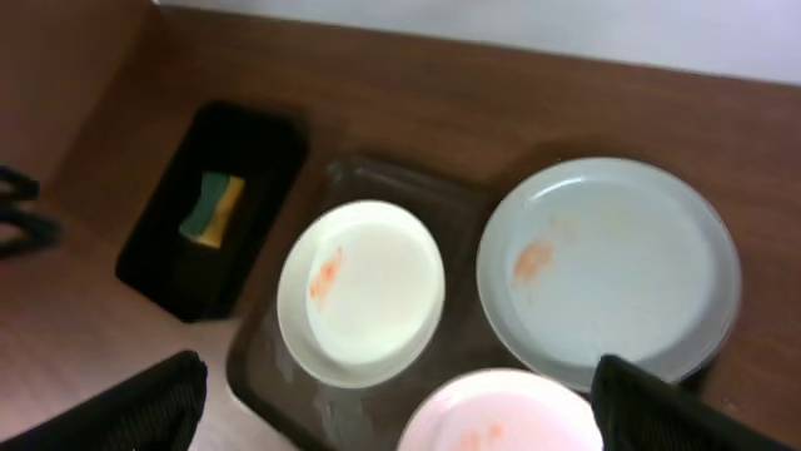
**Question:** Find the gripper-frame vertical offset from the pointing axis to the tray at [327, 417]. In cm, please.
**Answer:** The gripper's vertical error to the tray at [327, 417], expressed in its own frame, is 27.0 centimeters down.

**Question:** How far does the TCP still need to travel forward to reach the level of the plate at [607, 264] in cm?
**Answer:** The remaining forward travel before the fingers are even with the plate at [607, 264] is 23.1 centimeters.

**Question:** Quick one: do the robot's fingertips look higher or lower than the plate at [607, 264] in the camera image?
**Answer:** The robot's fingertips are lower in the camera image.

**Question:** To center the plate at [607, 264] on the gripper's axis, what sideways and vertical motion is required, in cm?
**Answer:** The in-plane displacement from the gripper axis to the plate at [607, 264] amounts to 18.0 centimeters to the right and 10.5 centimeters down.

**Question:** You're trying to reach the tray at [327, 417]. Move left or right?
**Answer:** To line up with the tray at [327, 417], the gripper must shift left.

